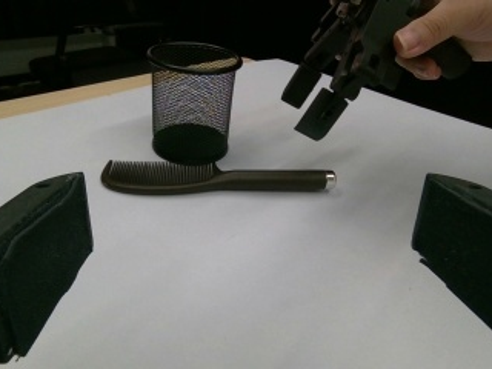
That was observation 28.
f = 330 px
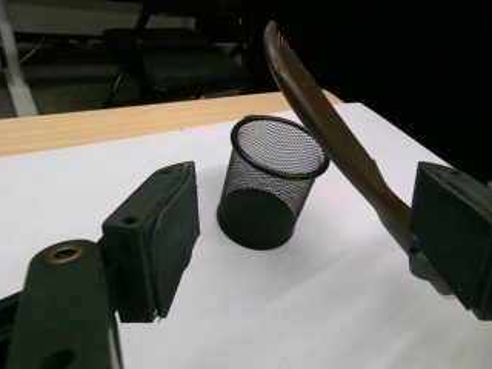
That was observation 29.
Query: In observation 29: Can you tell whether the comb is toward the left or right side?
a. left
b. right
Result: b.
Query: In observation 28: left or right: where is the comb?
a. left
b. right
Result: a.
